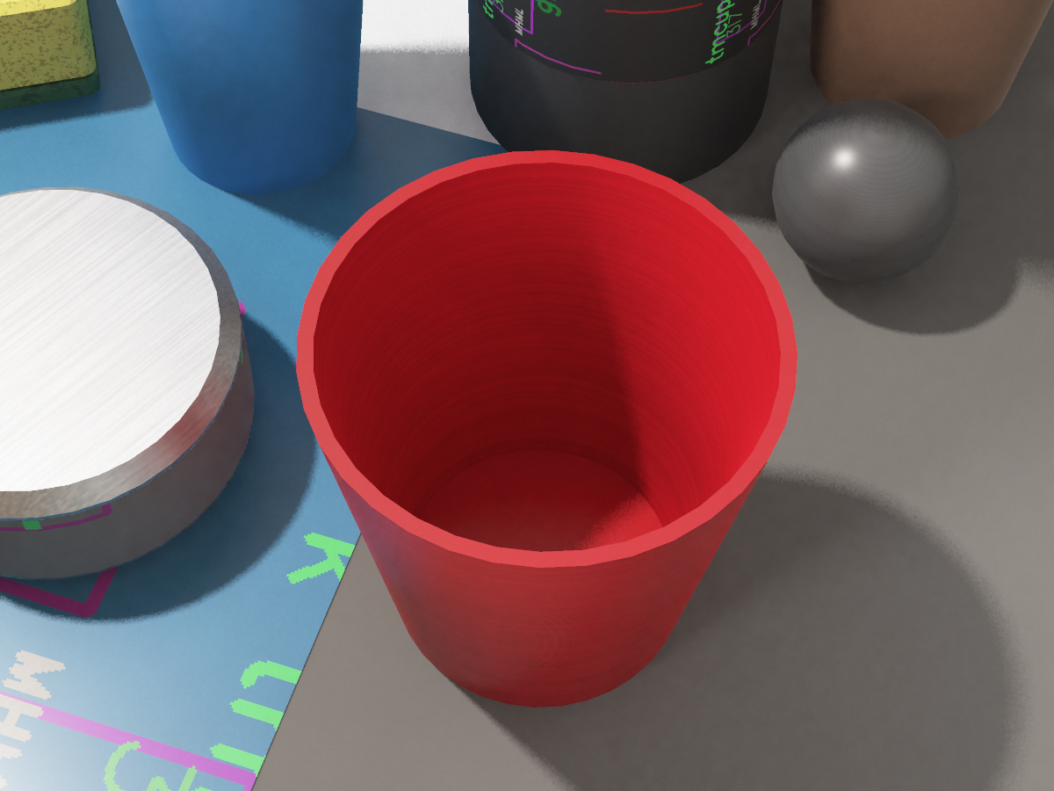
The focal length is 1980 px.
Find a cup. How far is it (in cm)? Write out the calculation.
Location: (545, 409)
Opposite edges: (401, 617), (652, 171)
Size in pixels = √((652 - 401)² + (617 - 171)²) = 512 px
True size ≈ 10.1 cm
Depth = focal length · true size / size in pixels = 1980 · 10.1 / 512 = 39.1 cm
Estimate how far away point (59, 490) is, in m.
0.399
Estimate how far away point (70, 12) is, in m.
0.475
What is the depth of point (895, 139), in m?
0.441
